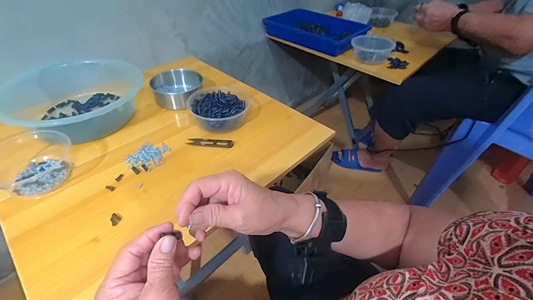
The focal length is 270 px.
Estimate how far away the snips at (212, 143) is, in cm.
57.2
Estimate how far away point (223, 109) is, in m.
0.60
